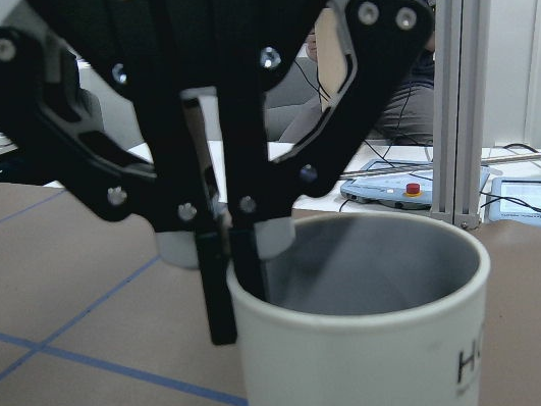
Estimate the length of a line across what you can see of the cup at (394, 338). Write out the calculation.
True size ≈ 7.9 cm
Edge pixels: (238, 338), (481, 338)
Apparent size = 481 - 238 = 243 px
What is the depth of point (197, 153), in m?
0.145
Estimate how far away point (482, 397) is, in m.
0.405
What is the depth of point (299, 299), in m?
0.208
